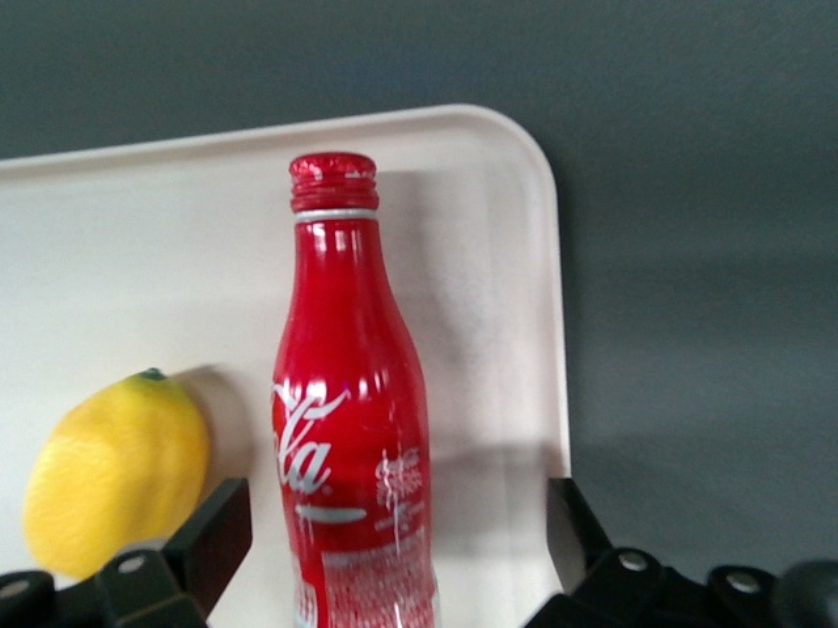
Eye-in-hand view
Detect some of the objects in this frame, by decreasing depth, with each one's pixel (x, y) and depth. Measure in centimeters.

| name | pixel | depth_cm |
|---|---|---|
| white tray | [176, 257] | 20.7 |
| yellow lemon | [128, 465] | 17.0 |
| red coca-cola bottle | [350, 410] | 14.4 |

